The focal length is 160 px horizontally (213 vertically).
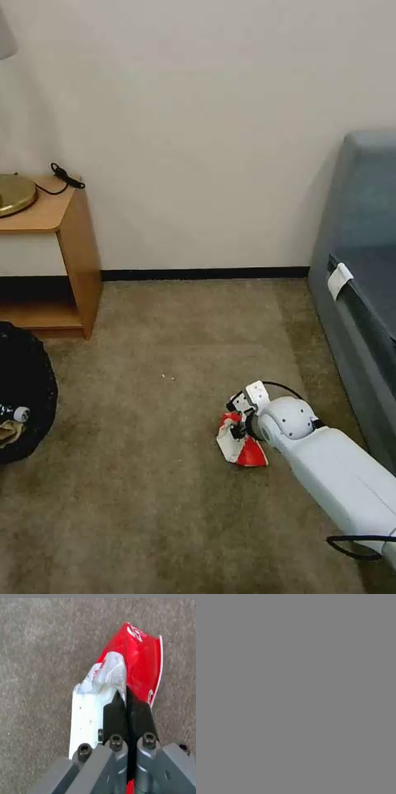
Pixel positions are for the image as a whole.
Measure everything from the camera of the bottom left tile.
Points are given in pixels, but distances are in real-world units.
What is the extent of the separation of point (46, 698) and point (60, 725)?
0.028 metres

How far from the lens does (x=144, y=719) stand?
108 millimetres

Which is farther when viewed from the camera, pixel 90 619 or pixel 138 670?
pixel 90 619

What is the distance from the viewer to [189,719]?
17.0 cm

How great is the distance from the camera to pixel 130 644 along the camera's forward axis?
0.158 meters

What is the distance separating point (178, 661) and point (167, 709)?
0.044m

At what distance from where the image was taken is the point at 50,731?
18.1 cm

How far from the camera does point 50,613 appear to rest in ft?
0.636

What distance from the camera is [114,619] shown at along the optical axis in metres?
0.188

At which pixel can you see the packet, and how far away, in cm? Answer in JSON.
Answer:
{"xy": [140, 658], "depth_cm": 16.0}

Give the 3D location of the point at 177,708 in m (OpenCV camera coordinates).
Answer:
(0.091, 0.010, 0.173)

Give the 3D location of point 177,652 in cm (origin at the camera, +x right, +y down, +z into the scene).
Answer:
(9.3, -3.8, 17.8)

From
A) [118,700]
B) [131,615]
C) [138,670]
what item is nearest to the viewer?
[118,700]

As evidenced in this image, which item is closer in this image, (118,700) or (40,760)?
(118,700)

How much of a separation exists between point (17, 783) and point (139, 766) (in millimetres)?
148

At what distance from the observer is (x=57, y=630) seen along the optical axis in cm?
19.1

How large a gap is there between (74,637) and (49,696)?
0.060 m

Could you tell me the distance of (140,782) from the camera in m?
0.094
